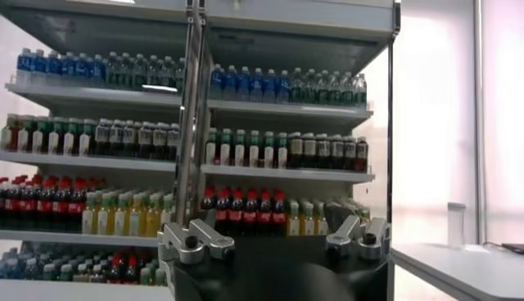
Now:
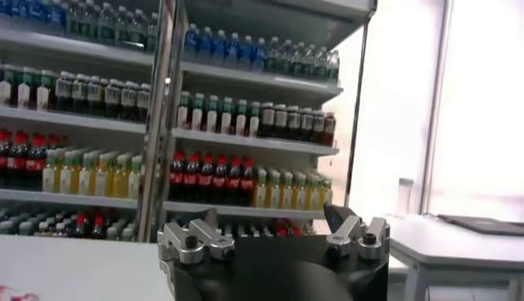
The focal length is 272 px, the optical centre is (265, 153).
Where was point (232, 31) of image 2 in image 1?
[256, 66]
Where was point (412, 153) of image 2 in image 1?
[458, 174]
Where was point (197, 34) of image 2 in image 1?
[222, 73]
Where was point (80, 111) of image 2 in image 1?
[116, 154]
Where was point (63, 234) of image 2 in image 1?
[99, 276]
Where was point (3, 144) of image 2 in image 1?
[50, 189]
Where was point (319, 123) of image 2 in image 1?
[351, 150]
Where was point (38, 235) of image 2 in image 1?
[76, 277]
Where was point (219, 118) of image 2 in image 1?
[246, 151]
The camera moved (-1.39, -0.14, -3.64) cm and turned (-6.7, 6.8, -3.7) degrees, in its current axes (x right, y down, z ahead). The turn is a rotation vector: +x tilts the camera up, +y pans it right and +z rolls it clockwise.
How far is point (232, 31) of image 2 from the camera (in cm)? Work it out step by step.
Match in image 1: (256, 66)
Lens distortion: small
Corrected for the turn = (256, 66) rotated by (6.7, -6.8, 3.7) degrees = (229, 27)
Shift in y = 27 - 31 = -4 px, too small to triangulate
Estimated depth: about 165.5 cm
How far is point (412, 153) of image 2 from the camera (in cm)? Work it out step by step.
Match in image 1: (458, 174)
Lens distortion: small
Corrected for the turn = (458, 174) rotated by (6.7, -6.8, 3.7) degrees = (412, 152)
Shift in y = 152 - 153 = -1 px, too small to triangulate
Estimated depth: about 219.3 cm
